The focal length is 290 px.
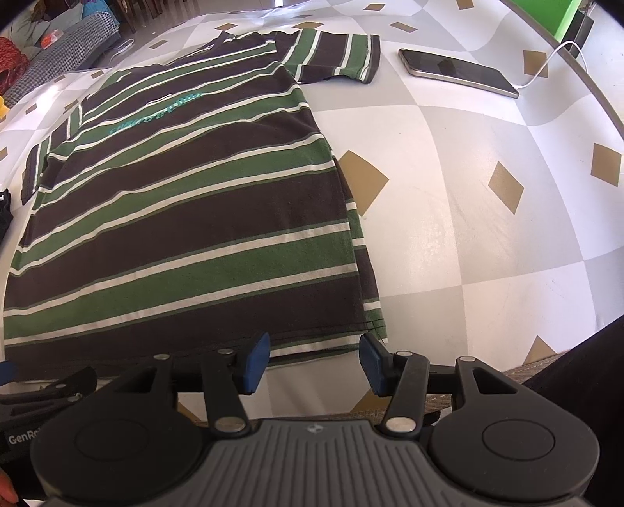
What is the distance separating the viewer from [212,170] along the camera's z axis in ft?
0.752

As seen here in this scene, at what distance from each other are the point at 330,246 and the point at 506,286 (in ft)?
0.576

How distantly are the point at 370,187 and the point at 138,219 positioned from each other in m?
0.199

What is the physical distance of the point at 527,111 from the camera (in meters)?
0.277

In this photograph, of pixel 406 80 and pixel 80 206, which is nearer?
pixel 80 206

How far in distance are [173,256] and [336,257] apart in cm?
12.6

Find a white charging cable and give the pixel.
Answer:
(546,62)

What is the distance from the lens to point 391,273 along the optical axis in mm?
221

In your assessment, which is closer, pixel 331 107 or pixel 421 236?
pixel 421 236

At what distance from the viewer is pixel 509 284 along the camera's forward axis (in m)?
0.235

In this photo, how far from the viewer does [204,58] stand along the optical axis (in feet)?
1.090

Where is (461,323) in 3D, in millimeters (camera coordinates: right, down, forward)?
(128, 45, 226)

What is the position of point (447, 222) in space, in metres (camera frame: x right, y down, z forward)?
(0.116, -0.043, 0.234)

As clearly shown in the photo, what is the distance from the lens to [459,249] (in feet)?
0.768

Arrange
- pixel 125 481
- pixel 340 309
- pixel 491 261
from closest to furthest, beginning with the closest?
pixel 125 481 → pixel 340 309 → pixel 491 261

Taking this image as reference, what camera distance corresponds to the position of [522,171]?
256 mm

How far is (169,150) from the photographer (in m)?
0.250

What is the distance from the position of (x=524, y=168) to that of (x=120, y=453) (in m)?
0.389
